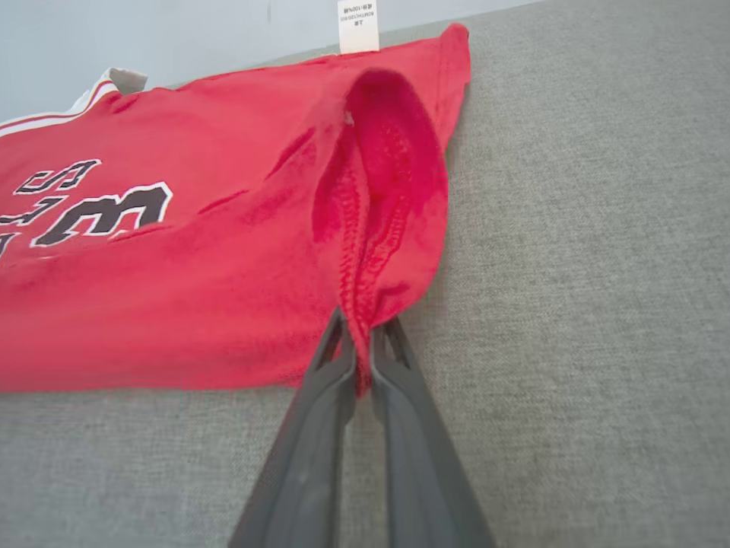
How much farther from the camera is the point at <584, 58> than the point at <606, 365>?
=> roughly 3.9 inches
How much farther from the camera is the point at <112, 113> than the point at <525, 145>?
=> roughly 5.0 inches
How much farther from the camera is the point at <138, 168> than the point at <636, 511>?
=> roughly 5.5 inches
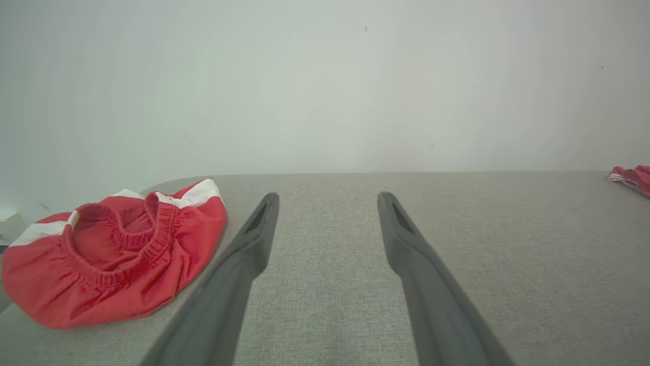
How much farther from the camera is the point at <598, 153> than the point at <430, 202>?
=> roughly 10.6 inches
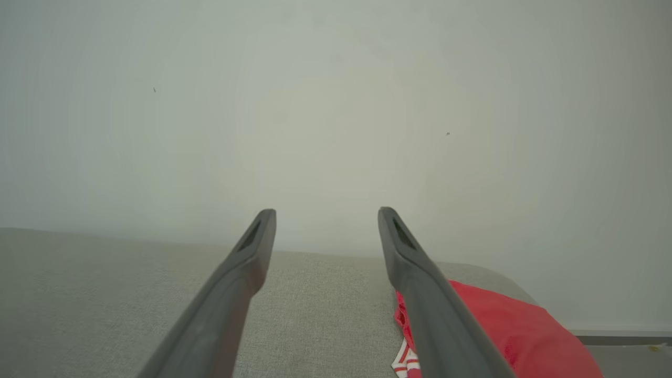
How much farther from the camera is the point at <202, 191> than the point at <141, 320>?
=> roughly 10.8 inches
